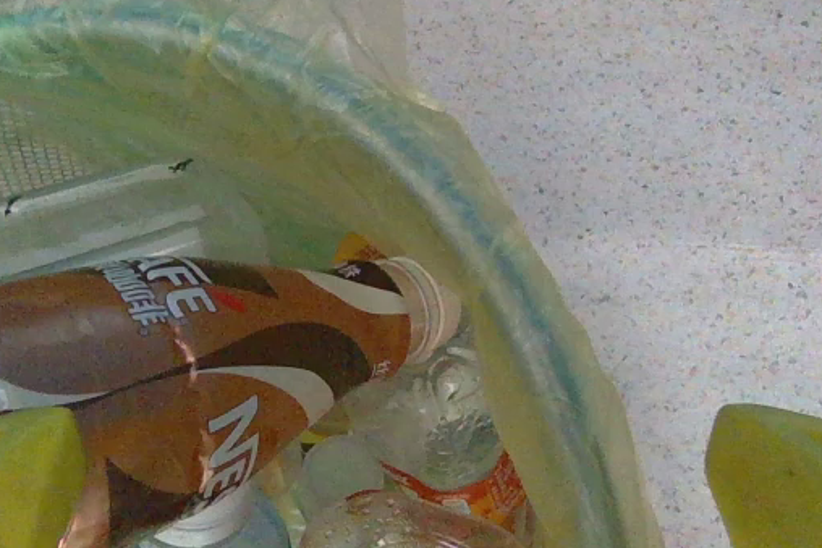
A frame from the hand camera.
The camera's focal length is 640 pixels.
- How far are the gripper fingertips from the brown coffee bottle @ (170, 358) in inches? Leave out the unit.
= 2.0
